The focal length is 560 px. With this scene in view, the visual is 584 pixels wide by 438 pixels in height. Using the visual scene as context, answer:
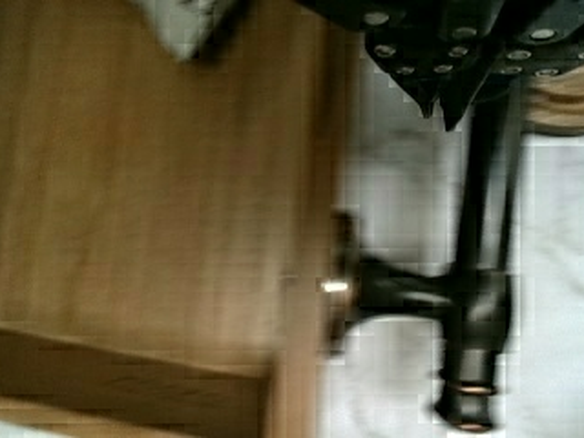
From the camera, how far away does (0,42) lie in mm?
283

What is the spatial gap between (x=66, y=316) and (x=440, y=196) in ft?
0.613

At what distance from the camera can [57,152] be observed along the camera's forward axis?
277mm

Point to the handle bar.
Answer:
(475, 302)

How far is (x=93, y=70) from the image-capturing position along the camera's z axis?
0.275 meters

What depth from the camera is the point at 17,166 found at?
28.0 centimetres

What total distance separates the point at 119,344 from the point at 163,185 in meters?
0.076

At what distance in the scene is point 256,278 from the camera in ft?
0.851

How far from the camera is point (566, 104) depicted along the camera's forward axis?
0.257 meters

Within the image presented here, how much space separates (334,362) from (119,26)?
0.191 meters

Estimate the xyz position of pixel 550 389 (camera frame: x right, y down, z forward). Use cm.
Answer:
(12.4, 8.2, 26.5)

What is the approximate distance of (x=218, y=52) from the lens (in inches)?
10.41

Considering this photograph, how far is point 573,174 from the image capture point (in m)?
0.266

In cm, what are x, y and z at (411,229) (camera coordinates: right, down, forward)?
(5.9, 0.5, 27.5)

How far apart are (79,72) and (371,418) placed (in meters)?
0.218
